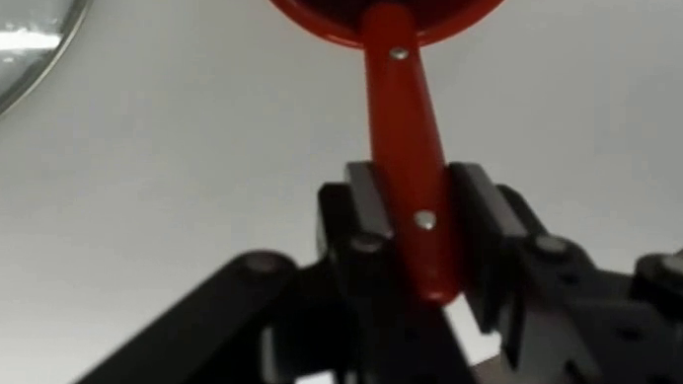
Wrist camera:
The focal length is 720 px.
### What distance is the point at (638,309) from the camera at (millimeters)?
approx. 110 mm

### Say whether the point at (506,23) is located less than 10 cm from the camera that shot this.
no

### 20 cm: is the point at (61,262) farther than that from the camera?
yes

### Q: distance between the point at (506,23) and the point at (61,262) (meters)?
approx. 0.208 m

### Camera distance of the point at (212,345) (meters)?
approx. 0.100 m

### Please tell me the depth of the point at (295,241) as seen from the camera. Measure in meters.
approx. 0.316 m

